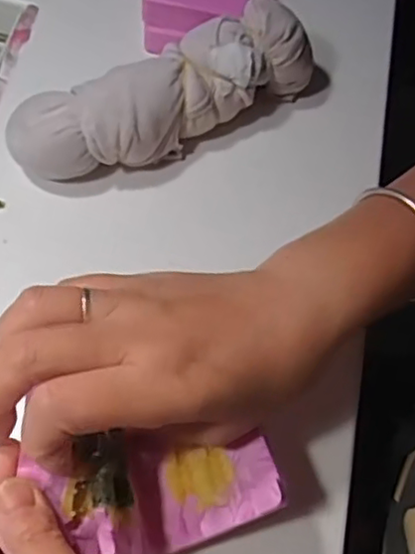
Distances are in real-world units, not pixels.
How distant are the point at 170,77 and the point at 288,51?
80 mm

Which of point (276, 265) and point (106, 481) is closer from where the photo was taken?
point (106, 481)

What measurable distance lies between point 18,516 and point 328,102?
1.142 ft

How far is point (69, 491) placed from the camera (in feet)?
0.84

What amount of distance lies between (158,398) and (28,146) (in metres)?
0.20

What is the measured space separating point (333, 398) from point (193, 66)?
0.21 metres

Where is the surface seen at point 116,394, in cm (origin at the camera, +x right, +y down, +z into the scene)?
(-3.2, 4.2, 22.8)

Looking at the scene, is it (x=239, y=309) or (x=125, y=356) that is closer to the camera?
(x=125, y=356)

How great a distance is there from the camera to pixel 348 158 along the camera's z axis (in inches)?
19.00

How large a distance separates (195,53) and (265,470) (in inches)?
9.64

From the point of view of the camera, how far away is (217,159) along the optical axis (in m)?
0.42

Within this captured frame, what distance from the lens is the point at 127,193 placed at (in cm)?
40.2

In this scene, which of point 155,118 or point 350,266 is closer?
point 350,266

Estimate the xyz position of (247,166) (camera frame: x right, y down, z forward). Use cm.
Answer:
(2.8, -7.5, 43.7)

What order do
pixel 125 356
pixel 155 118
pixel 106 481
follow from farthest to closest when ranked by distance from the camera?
pixel 155 118 > pixel 106 481 > pixel 125 356

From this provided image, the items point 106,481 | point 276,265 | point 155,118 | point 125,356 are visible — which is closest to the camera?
point 125,356

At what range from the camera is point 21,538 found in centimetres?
23.2

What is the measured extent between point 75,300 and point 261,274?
82 millimetres

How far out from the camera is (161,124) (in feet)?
1.22

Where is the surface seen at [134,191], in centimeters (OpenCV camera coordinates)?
(-4.5, -5.3, 40.3)

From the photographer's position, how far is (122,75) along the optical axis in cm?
37.6

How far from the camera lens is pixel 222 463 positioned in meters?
0.29

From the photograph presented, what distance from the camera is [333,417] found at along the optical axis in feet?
1.12
